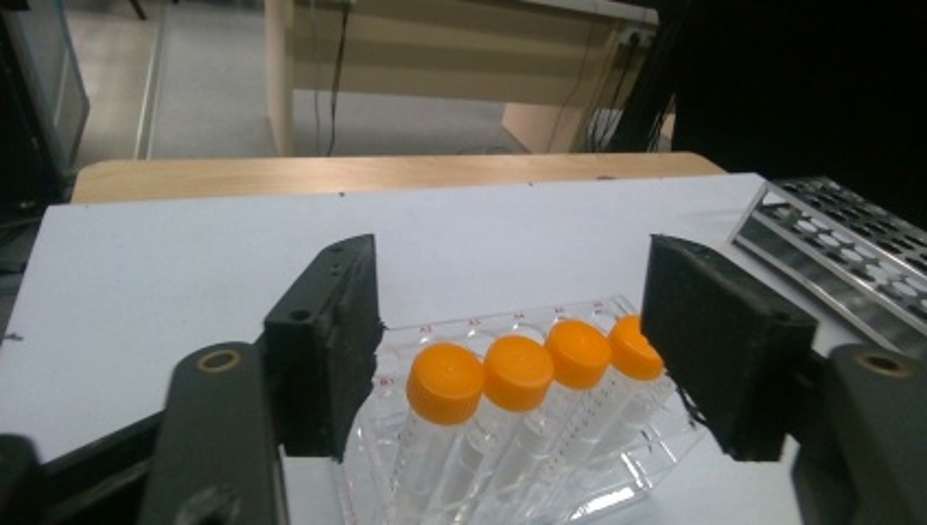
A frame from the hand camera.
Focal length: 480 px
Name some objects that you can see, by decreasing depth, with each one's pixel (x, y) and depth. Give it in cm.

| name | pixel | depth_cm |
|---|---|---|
| orange capped tube | [641, 366] | 15.7 |
| orange capped tube | [635, 362] | 15.7 |
| orange capped tube | [580, 353] | 14.7 |
| orange capped tube | [519, 372] | 13.5 |
| orange capped tube | [444, 390] | 12.8 |

